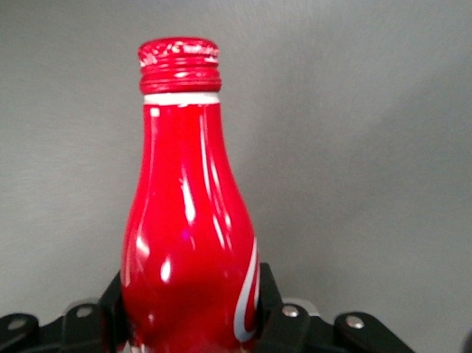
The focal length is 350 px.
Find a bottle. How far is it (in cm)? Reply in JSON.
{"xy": [190, 276], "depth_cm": 11.2}
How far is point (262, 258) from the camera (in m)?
0.229
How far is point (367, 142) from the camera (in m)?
0.219
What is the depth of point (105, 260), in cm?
23.1
